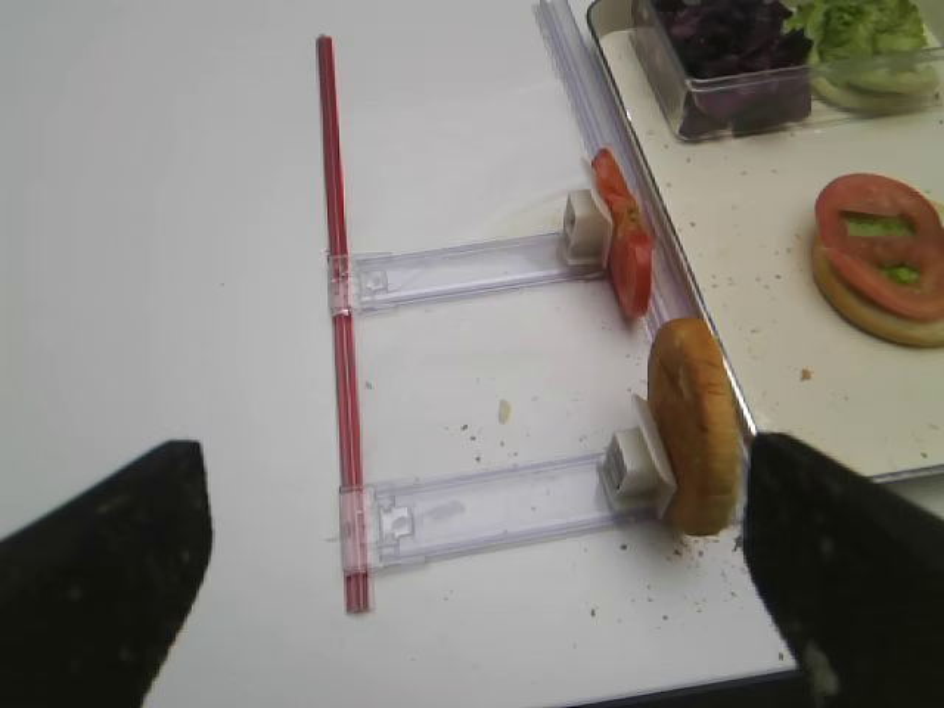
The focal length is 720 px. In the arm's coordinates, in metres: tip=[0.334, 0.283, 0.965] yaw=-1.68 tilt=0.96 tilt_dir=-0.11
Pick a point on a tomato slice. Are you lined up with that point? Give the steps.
Tomato slice: pixel (860, 258)
Going straight down, the gripper lands at: (473, 672)
Error right in the image: about 0.201 m
Error up in the image: about 0.187 m
Image right, in the arm's axes = (cos(yaw), sin(yaw)) = (cos(-1.68), sin(-1.68)) = (-0.109, -0.994)
Image up, in the arm's axes = (-sin(yaw), cos(yaw)) = (0.994, -0.109)
Move = error right * image right + error up * image up = 0.201 * (-0.109, -0.994) + 0.187 * (0.994, -0.109) = (0.164, -0.220) m
Goal = tip + move = (0.334, 0.283) + (0.164, -0.220) = (0.498, 0.063) m
Distance to move = sqrt(0.164^2 + (-0.220)^2) = 0.274 m
Lined up (within 0.02 m)? 0.274 >= 0.02, so no
